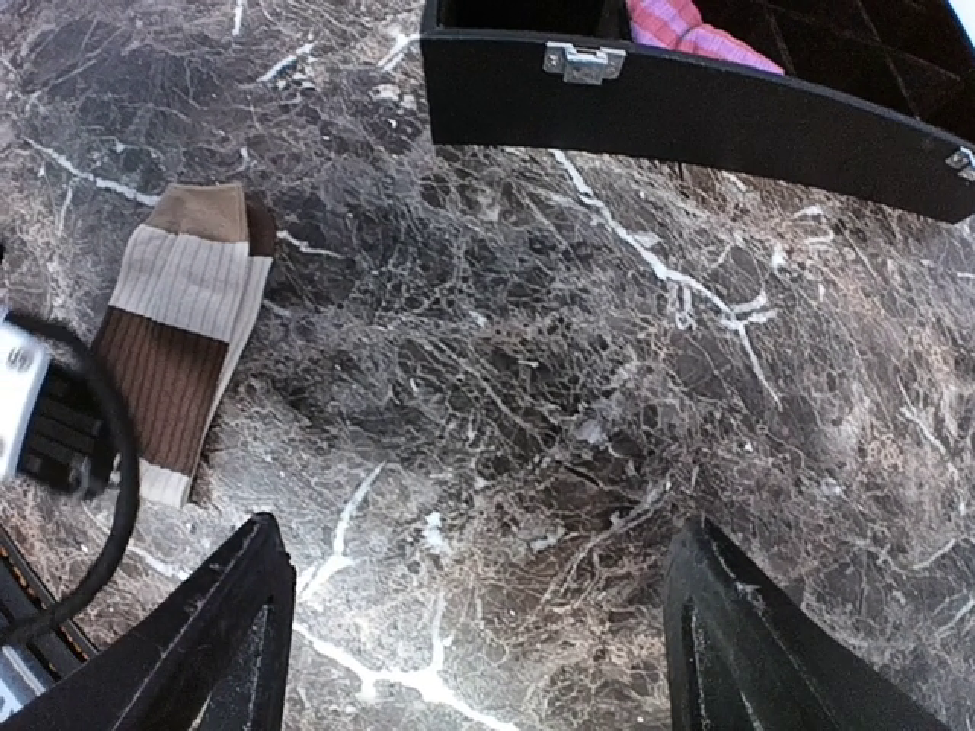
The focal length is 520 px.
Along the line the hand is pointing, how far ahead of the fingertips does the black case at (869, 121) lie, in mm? approximately 164 mm
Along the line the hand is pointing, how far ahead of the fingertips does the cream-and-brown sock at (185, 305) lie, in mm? approximately 155 mm
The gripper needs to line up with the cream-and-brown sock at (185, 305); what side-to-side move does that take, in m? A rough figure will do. left 0.14 m
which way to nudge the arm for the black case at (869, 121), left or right right
